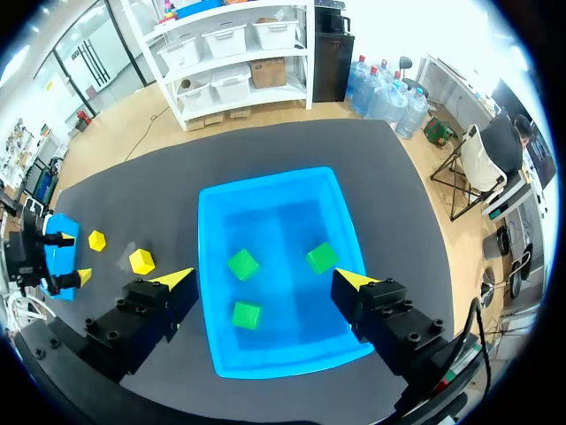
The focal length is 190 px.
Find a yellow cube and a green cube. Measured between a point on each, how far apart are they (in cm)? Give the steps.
Yellow cube: at (142, 263), depth ≈ 23.2 cm
Green cube: at (242, 263), depth ≈ 21.8 cm
Difference in the image plane ≈ 16.8 cm
Depth difference = 23.2 - 21.8 = 1.4 cm
Total distance = √(difference in the image plane² + depth difference²) = √(16.8² + 1.4²) = 16.9 cm
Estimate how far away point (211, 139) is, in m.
0.360
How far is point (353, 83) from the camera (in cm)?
119.4
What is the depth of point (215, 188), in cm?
22.0
